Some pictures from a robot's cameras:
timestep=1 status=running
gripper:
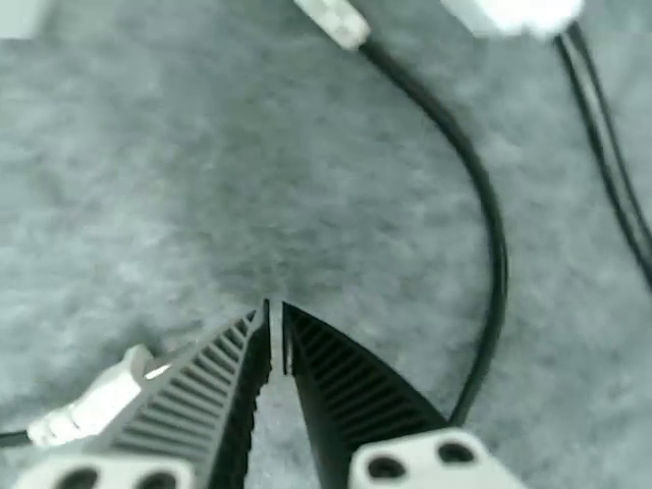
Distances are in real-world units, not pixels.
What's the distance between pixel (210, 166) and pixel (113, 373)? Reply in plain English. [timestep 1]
As the crow flies, pixel (210, 166) to pixel (113, 373) is 5.6 centimeters.
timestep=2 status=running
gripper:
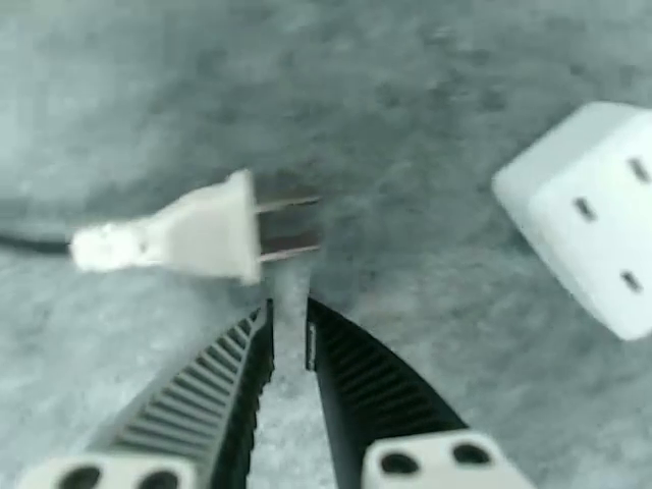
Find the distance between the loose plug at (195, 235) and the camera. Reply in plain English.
The distance between the lens and the loose plug at (195, 235) is 8.5 centimeters.
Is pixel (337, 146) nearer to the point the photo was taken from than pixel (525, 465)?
Yes
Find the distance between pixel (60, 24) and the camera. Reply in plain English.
The camera sees pixel (60, 24) at a depth of 8.1 centimeters.
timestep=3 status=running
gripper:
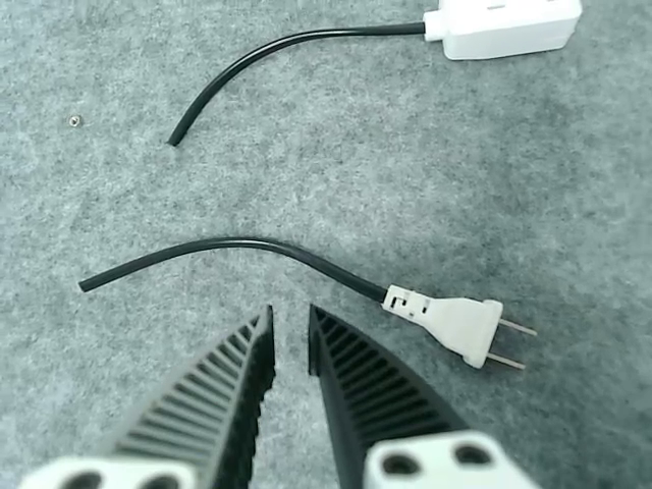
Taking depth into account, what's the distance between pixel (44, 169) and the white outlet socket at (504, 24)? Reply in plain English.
Measured point to point, pixel (44, 169) and the white outlet socket at (504, 24) are 17.6 centimeters apart.
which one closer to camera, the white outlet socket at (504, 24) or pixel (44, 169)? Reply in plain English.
Measured from the camera, the closer of the white outlet socket at (504, 24) and pixel (44, 169) is the white outlet socket at (504, 24).
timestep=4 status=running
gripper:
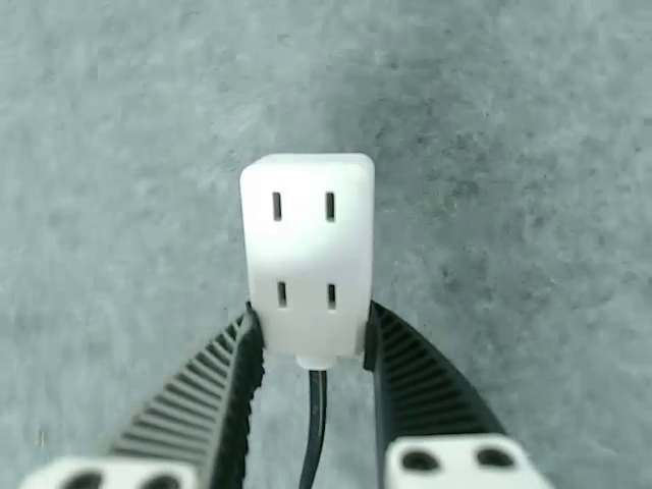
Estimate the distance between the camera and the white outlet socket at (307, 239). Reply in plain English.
The depth of the white outlet socket at (307, 239) is 10.7 centimeters.
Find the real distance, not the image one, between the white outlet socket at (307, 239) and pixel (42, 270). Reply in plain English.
The distance separating the white outlet socket at (307, 239) and pixel (42, 270) is roughly 16.3 centimeters.
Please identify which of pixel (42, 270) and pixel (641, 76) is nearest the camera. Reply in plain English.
Between pixel (42, 270) and pixel (641, 76), the one more in the foreground is pixel (641, 76).
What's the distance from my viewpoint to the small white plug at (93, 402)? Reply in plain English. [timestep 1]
From where the picture was taken, the small white plug at (93, 402) is about 11.2 centimeters away.
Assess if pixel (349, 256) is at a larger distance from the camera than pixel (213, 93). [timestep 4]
No
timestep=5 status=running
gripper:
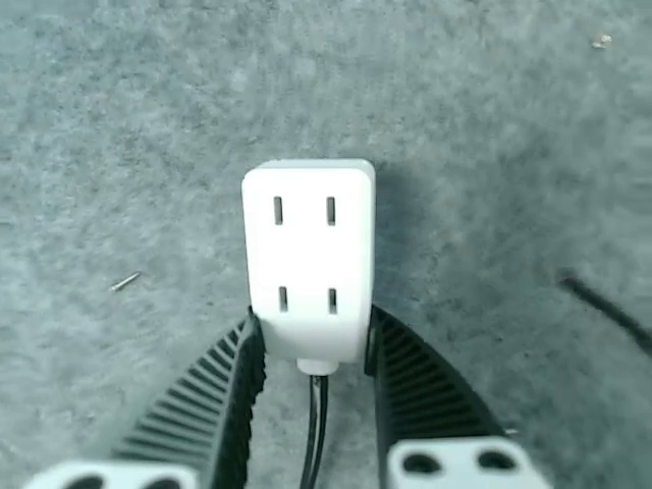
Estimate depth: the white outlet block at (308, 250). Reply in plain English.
Relative to the camera, the white outlet block at (308, 250) sits at a depth of 10.9 centimeters.
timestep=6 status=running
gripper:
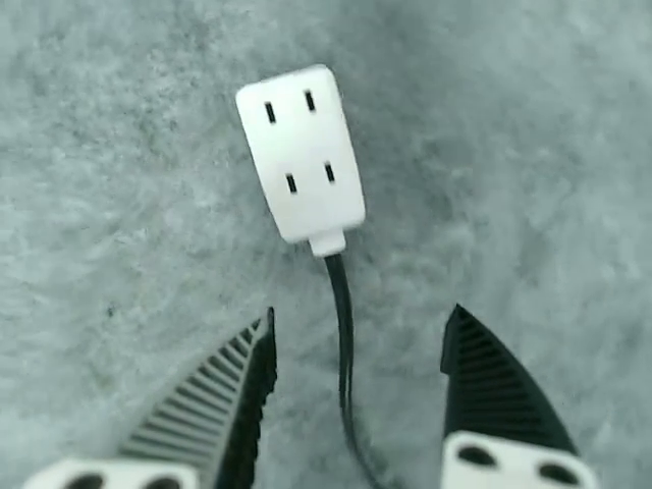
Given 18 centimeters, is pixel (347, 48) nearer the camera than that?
Yes
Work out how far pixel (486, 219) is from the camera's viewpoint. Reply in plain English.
From the viewpoint of this photo, pixel (486, 219) is 14.4 centimeters away.
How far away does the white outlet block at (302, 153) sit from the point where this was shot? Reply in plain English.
The white outlet block at (302, 153) is at a depth of 12.4 centimeters.
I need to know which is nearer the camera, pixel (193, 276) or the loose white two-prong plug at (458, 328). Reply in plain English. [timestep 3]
Of pixel (193, 276) and the loose white two-prong plug at (458, 328), the one in front from the camera's view is the loose white two-prong plug at (458, 328).
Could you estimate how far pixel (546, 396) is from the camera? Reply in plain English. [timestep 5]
Relative to the camera, pixel (546, 396) sits at a depth of 14.5 centimeters.
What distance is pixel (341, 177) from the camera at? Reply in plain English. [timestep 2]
From the lens, pixel (341, 177) is about 9.6 centimeters away.
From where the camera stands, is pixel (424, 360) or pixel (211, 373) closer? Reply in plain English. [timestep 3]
Between pixel (424, 360) and pixel (211, 373), the one closer to the camera is pixel (211, 373).
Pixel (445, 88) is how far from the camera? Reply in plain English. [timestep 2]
The photo places pixel (445, 88) at a depth of 8.8 centimeters.
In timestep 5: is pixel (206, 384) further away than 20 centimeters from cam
No
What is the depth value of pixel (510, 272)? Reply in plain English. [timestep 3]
The depth of pixel (510, 272) is 15.6 centimeters.
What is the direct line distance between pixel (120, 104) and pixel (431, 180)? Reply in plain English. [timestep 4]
Between pixel (120, 104) and pixel (431, 180), the distance is 13.8 centimeters.
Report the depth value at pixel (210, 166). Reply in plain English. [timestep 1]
The distance between the lens and pixel (210, 166) is 10.4 centimeters.
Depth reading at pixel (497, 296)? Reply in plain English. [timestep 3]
The camera sees pixel (497, 296) at a depth of 15.5 centimeters.
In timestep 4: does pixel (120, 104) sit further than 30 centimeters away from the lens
No
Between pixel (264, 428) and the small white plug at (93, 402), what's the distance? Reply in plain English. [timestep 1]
Measured point to point, pixel (264, 428) and the small white plug at (93, 402) are 4.5 centimeters apart.
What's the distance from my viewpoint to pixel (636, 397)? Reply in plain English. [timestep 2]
Pixel (636, 397) sits 13.1 centimeters from the camera.
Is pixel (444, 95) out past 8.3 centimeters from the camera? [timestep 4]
Yes
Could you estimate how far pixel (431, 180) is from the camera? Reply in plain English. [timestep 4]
Seen from the camera, pixel (431, 180) lies at a depth of 19.1 centimeters.
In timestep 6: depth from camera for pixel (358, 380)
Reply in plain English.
Pixel (358, 380) has a depth from the camera of 15.5 centimeters.
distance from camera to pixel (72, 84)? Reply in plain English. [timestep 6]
Seen from the camera, pixel (72, 84) lies at a depth of 13.2 centimeters.
